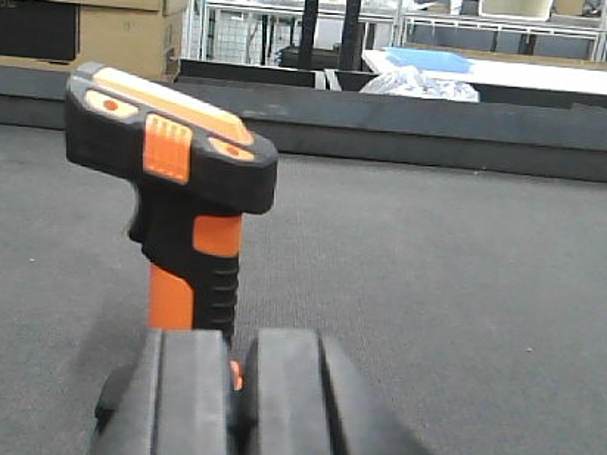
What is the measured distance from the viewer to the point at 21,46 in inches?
35.98

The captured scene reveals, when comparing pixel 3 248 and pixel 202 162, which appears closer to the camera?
pixel 202 162

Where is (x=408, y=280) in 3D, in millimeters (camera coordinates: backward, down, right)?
(-604, 43, 85)

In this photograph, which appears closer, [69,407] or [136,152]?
[136,152]

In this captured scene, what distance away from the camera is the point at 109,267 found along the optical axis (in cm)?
56.1

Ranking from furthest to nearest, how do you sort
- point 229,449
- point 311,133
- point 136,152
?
1. point 311,133
2. point 136,152
3. point 229,449

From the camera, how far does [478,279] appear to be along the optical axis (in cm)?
62.2

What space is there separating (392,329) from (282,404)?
1.423 ft

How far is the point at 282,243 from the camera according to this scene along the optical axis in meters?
0.65

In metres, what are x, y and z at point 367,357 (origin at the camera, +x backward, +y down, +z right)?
(-0.482, 0.083, 0.041)

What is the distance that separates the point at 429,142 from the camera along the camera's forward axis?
934 millimetres

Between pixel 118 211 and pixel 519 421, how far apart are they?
15.81 inches

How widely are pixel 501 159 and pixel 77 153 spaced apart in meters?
0.72

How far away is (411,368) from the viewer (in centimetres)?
47.5

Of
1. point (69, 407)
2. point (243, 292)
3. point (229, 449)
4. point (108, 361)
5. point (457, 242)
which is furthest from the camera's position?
point (457, 242)

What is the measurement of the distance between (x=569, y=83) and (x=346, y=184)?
1.51 metres

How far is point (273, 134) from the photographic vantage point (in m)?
0.93

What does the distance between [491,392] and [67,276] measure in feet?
1.00

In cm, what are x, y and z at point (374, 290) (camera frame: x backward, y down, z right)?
(-57.7, 4.9, 5.5)

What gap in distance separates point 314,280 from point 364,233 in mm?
128

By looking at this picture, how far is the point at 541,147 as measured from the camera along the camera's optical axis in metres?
0.94

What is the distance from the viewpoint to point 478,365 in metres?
0.49

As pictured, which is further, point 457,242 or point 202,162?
point 457,242
